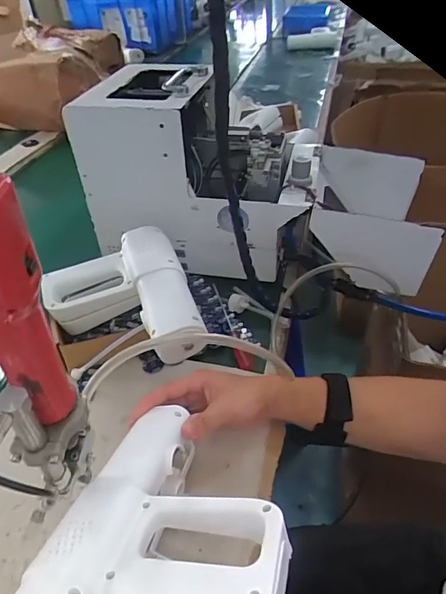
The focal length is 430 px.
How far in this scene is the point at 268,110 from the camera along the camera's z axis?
3.499 ft

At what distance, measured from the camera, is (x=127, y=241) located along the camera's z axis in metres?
0.612

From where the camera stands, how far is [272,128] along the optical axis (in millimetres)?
1062

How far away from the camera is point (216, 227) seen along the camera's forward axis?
0.663 meters

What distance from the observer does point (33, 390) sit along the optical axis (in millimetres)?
248

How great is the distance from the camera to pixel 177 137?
58.5cm

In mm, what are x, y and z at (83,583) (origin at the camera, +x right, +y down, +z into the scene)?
(-91, 186, 281)

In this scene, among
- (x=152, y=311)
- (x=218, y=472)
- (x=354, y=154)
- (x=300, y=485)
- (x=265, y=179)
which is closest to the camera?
(x=218, y=472)

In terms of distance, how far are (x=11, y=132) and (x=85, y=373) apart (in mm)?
1108

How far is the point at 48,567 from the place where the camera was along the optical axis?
0.954 ft

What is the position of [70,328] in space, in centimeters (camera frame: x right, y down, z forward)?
(-20.8, 4.3, 59.1)

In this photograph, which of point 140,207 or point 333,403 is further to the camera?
point 140,207

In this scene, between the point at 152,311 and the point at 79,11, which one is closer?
the point at 152,311

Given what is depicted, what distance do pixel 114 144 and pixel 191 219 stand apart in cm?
15.0

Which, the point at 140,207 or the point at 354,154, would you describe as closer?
the point at 140,207

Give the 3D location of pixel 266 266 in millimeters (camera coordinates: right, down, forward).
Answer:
(69, -49, 688)

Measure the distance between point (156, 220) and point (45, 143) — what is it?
80.3 cm

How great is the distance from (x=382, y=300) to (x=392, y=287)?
70 mm

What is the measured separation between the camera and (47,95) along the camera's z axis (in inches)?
49.14

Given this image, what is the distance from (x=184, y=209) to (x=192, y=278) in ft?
0.393

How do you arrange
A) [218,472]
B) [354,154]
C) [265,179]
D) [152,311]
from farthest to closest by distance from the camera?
[354,154]
[265,179]
[152,311]
[218,472]

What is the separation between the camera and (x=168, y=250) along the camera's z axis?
1.918 ft

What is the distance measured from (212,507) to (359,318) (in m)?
1.349
